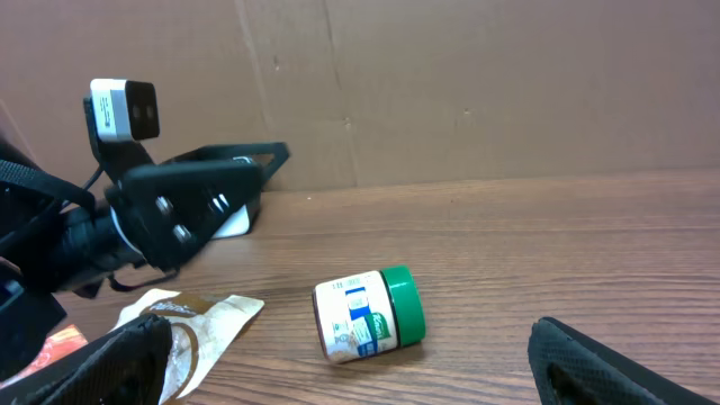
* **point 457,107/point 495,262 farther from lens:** point 457,107
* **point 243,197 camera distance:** 24.3 centimetres
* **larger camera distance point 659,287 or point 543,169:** point 543,169
